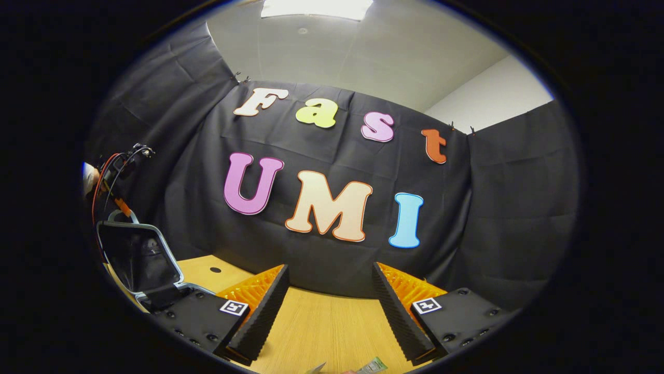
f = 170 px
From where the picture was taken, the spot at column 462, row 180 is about 0.865 meters away.
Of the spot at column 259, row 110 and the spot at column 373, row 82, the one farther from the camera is the spot at column 373, row 82.
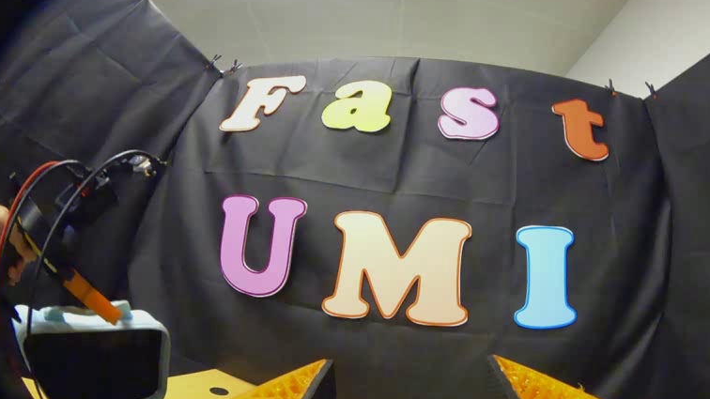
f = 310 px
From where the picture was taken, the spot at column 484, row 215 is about 0.754 meters away.
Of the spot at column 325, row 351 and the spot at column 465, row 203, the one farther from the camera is the spot at column 465, row 203.
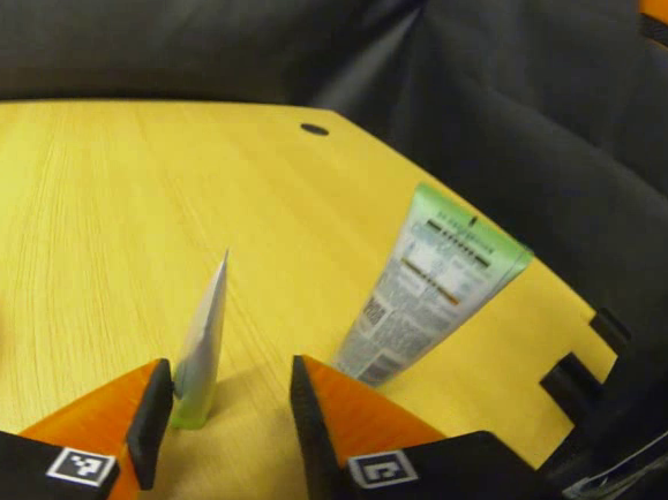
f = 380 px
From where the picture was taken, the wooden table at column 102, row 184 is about 0.300 meters away.
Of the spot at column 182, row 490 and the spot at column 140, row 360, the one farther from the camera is the spot at column 140, row 360.
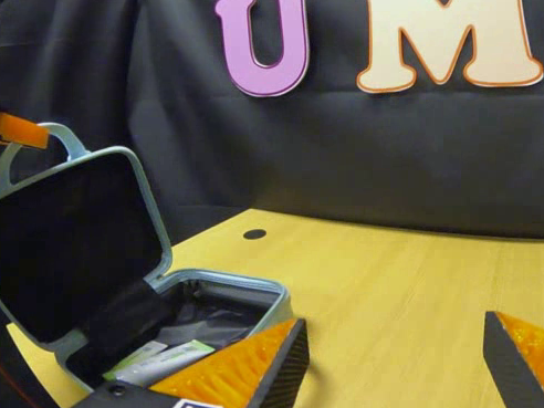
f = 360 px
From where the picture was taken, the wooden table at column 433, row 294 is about 0.502 meters away.
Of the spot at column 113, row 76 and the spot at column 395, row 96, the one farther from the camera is the spot at column 113, row 76.
